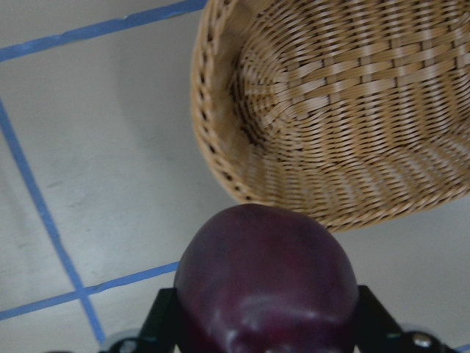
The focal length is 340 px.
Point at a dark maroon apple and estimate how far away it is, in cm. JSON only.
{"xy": [265, 281], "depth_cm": 12.4}
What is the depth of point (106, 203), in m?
0.331
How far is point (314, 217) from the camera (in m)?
0.294
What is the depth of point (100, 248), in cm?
34.5
